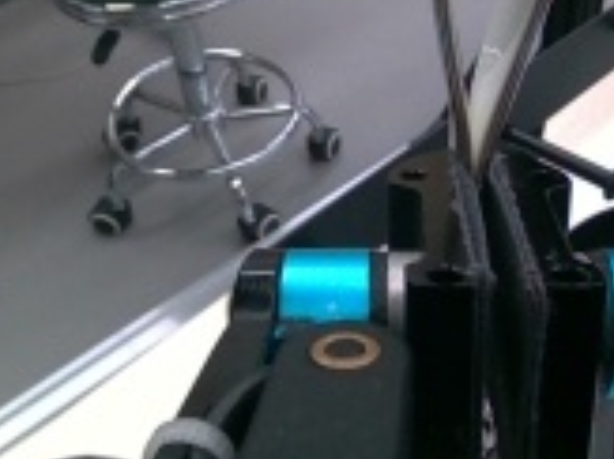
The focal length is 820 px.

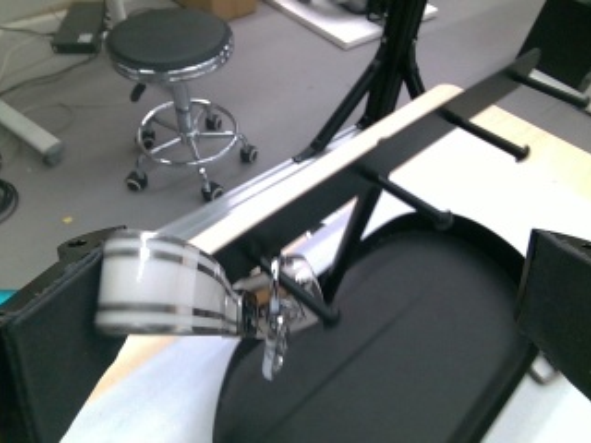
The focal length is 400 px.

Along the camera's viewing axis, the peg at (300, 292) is 0.14 m out.
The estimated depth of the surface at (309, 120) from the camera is 1.48 m.
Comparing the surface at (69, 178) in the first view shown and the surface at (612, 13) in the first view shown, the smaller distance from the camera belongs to the surface at (612, 13) in the first view shown.
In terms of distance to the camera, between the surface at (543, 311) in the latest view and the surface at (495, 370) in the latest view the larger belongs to the surface at (495, 370) in the latest view.
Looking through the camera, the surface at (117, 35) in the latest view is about 0.95 m away.
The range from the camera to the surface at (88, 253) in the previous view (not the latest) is 1.30 m.
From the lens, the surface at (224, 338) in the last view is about 0.31 m away.
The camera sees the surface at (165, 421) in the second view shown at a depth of 0.27 m.
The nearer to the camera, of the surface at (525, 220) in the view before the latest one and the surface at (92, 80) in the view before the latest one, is the surface at (525, 220) in the view before the latest one.
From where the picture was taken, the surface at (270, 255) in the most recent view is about 0.15 m away.
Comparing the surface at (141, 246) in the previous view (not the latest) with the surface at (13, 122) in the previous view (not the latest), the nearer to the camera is the surface at (141, 246) in the previous view (not the latest).
